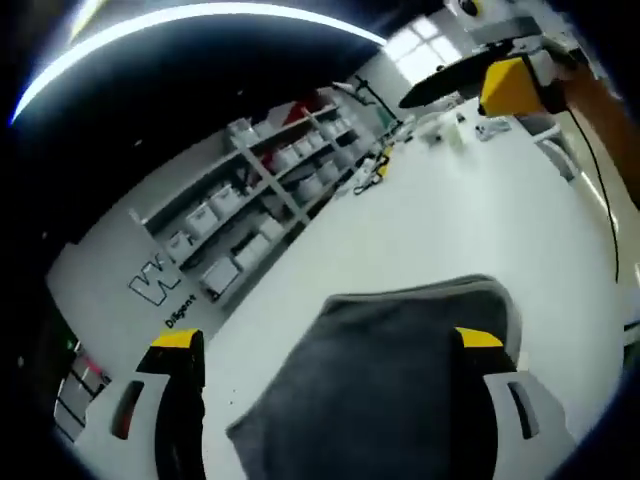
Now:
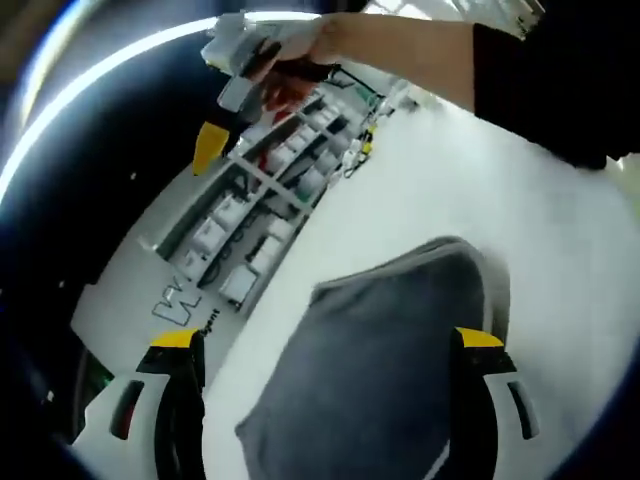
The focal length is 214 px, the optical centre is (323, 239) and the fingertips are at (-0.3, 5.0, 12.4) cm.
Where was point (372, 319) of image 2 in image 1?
[398, 339]
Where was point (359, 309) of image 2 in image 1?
[388, 327]
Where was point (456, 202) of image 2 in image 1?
[484, 244]
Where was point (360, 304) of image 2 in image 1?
[386, 323]
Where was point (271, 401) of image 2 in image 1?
[272, 406]
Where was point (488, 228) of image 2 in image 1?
[516, 270]
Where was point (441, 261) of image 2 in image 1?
[473, 294]
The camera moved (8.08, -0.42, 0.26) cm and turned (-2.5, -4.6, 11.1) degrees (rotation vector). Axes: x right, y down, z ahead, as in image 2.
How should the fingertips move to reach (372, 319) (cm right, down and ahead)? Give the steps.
Match in image 1: (398, 339)
Lens distortion: too large to triangulate
Estimated depth ≈ 22.4 cm
Right of the camera ≈ 5.5 cm
Down from the camera ≈ 9.0 cm
From the fingertips = (right, down, depth) - fingertips = (5.5, 9.0, 22.4) - (-0.3, 5.0, 12.4) = (5.8, 4.0, 10.0) cm
Would the fingertips close on that exact spot? no
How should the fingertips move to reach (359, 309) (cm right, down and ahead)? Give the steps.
Match in image 1: (388, 327)
Lens distortion: too large to triangulate
Estimated depth ≈ 25.9 cm
Right of the camera ≈ 4.6 cm
Down from the camera ≈ 8.9 cm
From the fingertips = (right, down, depth) - fingertips = (4.6, 8.9, 25.9) - (-0.3, 5.0, 12.4) = (4.9, 3.9, 13.5) cm
Would the fingertips close on that exact spot? no
